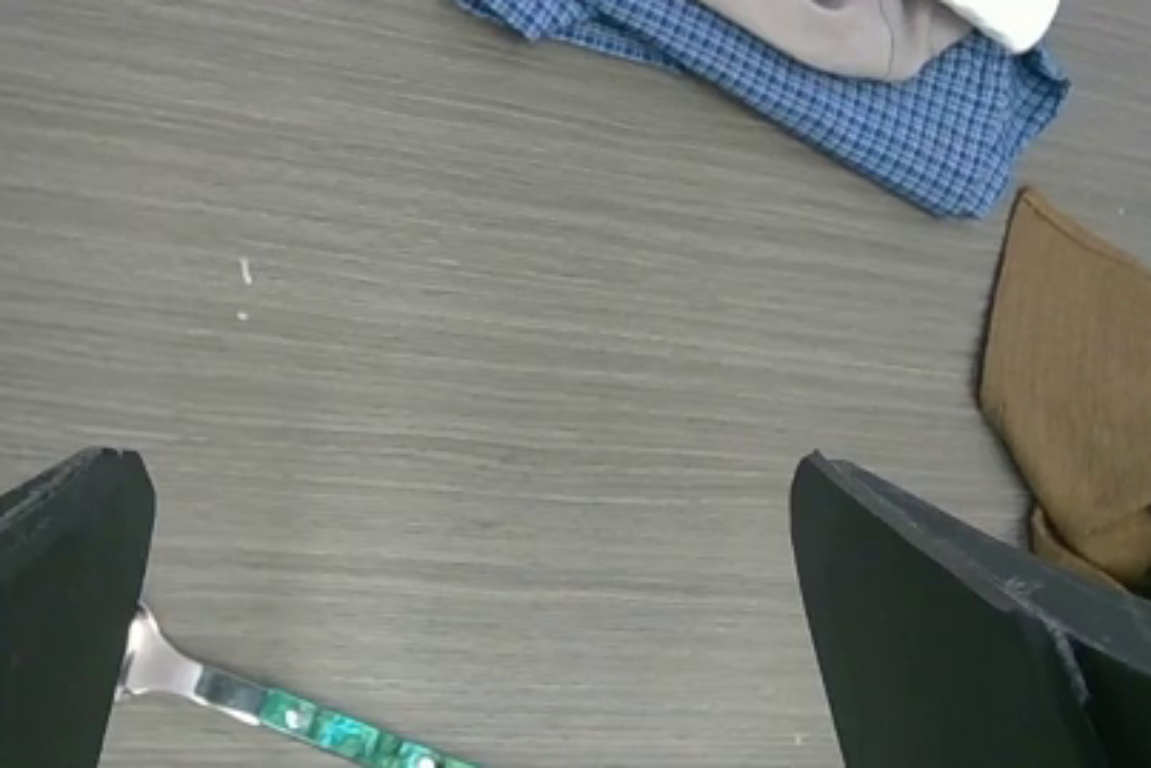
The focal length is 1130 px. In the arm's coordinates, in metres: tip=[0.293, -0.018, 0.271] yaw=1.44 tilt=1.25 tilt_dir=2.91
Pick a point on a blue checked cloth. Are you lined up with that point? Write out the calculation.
Blue checked cloth: pixel (938, 135)
Spot straight below the gripper: (252, 647)
Error right in the picture ≈ 0.290 m
Error up in the picture ≈ 0.230 m
Picture right, in the arm's axes = (cos(yaw), sin(yaw)) = (cos(1.44), sin(1.44)) = (0.130, 0.991)
Picture up, in the arm's axes = (-sin(yaw), cos(yaw)) = (-0.991, 0.130)
Move = error right · picture right + error up · picture up = 0.290 · (0.130, 0.991) + 0.230 · (-0.991, 0.130) = (-0.190, 0.317) m
Goal = tip + move = (0.293, -0.018) + (-0.190, 0.317) = (0.103, 0.299) m
Length of the move = √((-0.190)² + 0.317²) = 0.370 m
Lined up (within 0.02 m)? 0.370 ≥ 0.02, so no
